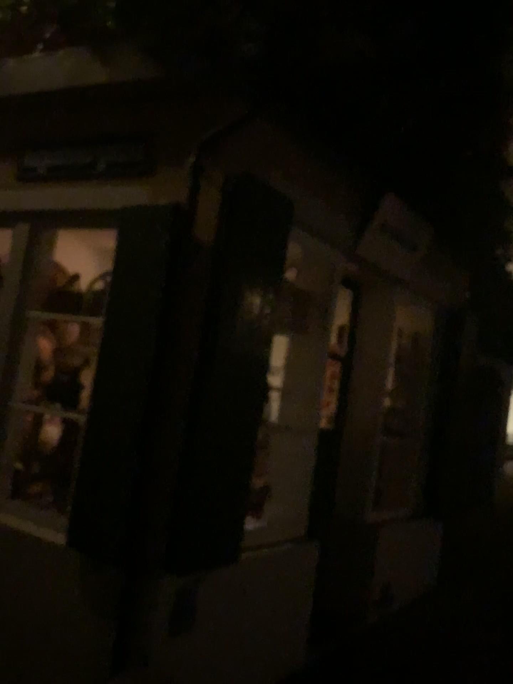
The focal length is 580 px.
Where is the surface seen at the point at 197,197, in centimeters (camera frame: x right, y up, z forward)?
(-25, 59, 250)

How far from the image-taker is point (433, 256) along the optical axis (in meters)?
4.31

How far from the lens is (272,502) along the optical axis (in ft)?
11.3

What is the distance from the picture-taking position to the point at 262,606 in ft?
9.54

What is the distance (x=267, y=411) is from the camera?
11.3 ft

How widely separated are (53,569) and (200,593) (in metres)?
0.67

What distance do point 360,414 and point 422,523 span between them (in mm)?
1100

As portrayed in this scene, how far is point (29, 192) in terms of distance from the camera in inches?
121

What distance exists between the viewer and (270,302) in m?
2.68

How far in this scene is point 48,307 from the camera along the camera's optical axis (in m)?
3.02

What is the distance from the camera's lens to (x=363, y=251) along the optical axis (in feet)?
11.8

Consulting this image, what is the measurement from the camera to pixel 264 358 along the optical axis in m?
2.68

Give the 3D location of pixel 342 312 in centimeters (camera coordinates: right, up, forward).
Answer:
(57, 15, 387)

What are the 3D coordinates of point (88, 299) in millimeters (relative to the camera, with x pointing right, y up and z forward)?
(-863, 182, 2998)
